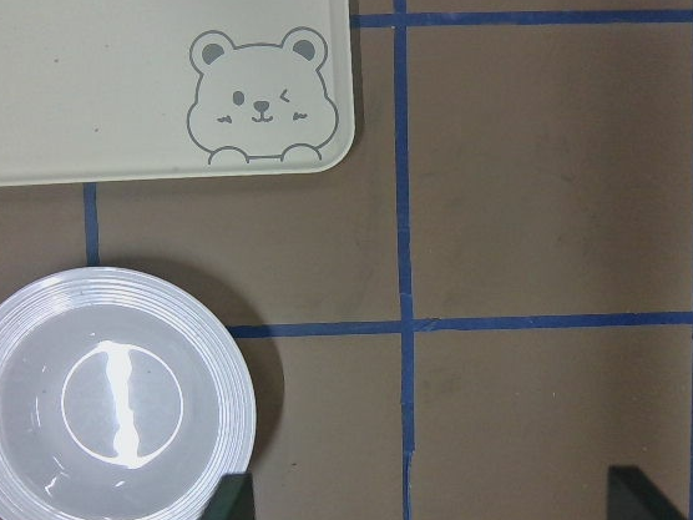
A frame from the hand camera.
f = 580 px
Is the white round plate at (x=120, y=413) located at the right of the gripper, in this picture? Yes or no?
No

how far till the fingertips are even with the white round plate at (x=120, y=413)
About 290 mm

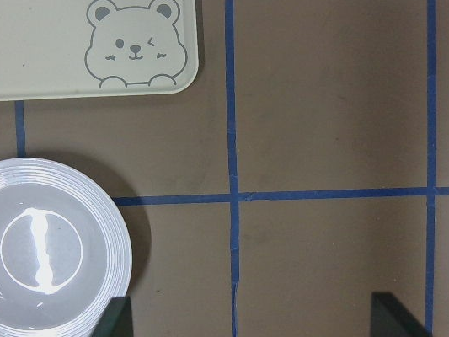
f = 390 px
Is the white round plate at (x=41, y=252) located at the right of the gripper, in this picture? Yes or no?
No

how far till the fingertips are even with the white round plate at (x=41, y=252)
About 289 mm

